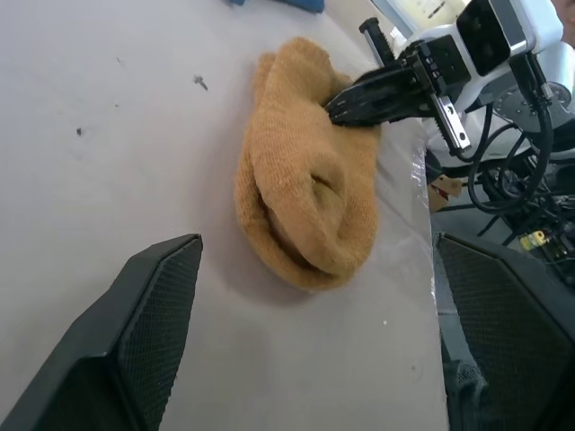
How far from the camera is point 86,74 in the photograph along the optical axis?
0.130m

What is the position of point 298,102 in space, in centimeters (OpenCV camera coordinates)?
(0.6, -5.9, 18.3)

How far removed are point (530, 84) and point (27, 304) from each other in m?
0.247

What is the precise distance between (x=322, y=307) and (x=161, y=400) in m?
0.084

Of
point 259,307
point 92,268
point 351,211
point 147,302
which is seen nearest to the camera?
point 147,302

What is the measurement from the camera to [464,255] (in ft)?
0.285

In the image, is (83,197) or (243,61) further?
(243,61)

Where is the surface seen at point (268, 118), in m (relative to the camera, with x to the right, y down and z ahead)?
(-0.008, -0.043, 0.153)

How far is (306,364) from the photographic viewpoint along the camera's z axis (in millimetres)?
126

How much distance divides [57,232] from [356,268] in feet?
0.329

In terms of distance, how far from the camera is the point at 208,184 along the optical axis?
0.460 feet

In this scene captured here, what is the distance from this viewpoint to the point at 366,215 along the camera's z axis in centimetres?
16.3

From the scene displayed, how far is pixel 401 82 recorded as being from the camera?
237 millimetres

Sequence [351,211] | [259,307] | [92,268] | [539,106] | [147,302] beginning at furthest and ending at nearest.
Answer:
[539,106] > [351,211] > [259,307] > [92,268] > [147,302]

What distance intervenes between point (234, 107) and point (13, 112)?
0.314 feet

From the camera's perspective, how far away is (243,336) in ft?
0.378

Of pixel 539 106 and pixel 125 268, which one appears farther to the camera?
pixel 539 106

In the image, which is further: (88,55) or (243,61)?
(243,61)

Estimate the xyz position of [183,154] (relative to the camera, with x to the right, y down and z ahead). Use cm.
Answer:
(-4.1, -2.5, 14.0)

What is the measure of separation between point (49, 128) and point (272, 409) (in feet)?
0.366

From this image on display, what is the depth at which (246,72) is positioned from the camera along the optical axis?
205 millimetres

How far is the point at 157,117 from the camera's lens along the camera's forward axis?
14.2cm

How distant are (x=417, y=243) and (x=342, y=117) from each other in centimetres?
9.6
